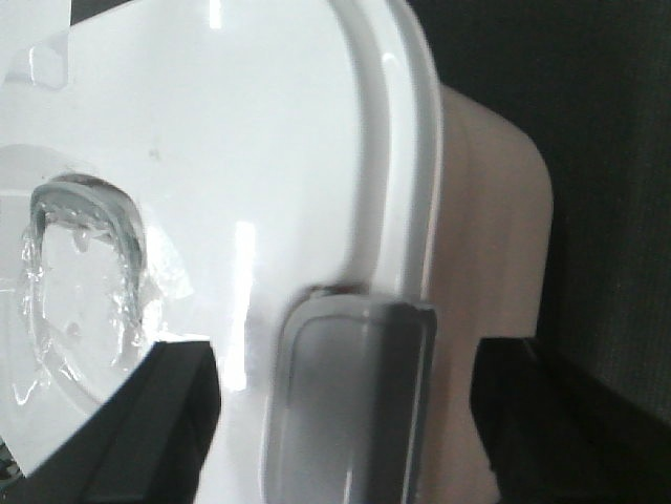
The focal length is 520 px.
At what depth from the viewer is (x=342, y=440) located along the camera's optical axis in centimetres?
10.7

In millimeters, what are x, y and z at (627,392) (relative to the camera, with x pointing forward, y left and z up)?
(203, -113, -61)

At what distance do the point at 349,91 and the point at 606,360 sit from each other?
164 millimetres

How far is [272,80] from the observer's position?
13.0cm

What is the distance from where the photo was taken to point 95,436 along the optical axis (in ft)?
0.264

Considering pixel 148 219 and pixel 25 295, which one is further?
pixel 25 295

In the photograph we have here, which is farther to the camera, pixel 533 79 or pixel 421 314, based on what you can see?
pixel 533 79

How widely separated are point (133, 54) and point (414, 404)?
0.487ft

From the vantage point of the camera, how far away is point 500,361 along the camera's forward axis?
0.325 feet

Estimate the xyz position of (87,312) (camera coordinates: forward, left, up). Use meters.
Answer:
(0.212, 0.101, -0.032)

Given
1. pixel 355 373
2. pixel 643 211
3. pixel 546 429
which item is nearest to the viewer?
pixel 546 429

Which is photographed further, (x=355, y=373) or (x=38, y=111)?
(x=38, y=111)

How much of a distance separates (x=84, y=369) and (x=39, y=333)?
51 millimetres

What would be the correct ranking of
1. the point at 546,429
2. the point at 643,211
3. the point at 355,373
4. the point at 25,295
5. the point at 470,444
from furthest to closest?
the point at 25,295
the point at 643,211
the point at 470,444
the point at 355,373
the point at 546,429

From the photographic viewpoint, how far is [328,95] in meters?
0.116

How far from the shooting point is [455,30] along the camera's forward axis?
0.265 m

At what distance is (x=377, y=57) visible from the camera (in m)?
0.112

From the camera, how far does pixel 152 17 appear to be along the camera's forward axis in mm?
171

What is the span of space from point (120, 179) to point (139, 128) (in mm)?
23

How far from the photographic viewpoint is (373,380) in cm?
10.4

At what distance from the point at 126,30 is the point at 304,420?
0.488ft

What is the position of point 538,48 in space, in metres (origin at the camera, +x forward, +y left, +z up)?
(0.237, -0.092, 0.084)

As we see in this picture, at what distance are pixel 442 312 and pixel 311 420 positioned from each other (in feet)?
0.168
